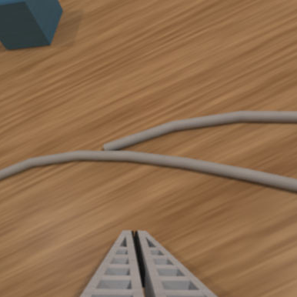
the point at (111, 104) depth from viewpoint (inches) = 8.4
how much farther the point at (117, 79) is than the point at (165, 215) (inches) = 2.2
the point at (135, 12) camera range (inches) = 10.2
